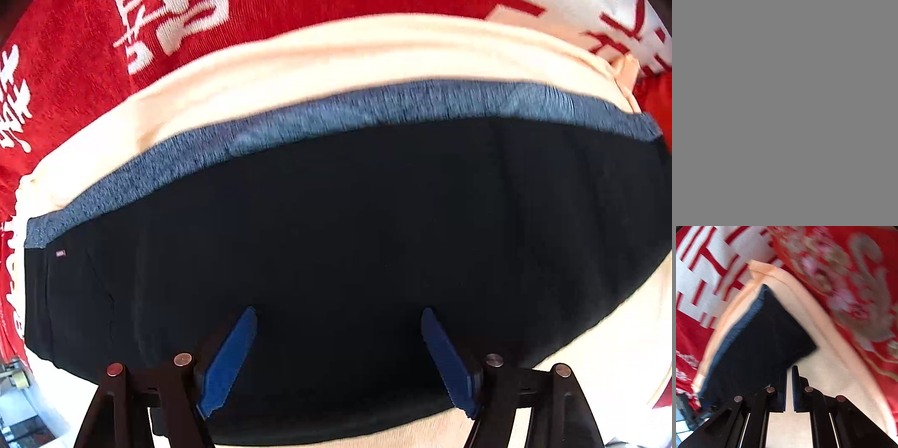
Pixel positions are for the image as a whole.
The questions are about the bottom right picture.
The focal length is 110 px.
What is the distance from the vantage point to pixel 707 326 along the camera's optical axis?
250mm

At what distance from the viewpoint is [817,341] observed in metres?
0.14

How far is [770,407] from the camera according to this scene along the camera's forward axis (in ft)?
0.20

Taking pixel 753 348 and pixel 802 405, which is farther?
pixel 753 348

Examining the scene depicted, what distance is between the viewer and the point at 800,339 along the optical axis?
5.76 inches

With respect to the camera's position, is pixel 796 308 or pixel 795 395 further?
pixel 796 308

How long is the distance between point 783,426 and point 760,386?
0.296 feet

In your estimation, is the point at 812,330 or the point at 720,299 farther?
the point at 720,299

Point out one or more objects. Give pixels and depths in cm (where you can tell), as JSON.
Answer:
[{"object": "pants", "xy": [760, 335], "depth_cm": 18.3}, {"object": "red cloth", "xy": [867, 297]}]

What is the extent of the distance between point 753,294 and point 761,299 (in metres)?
0.05

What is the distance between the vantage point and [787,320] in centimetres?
16.0

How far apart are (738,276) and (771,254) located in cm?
8.7

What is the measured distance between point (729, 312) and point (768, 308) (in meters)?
0.15

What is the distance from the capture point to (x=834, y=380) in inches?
4.55

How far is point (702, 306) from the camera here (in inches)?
7.68

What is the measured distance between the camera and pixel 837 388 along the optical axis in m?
0.11

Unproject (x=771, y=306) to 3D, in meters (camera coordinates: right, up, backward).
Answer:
(-0.026, 0.054, -0.180)

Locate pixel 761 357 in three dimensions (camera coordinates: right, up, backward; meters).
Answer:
(-0.046, -0.037, -0.182)
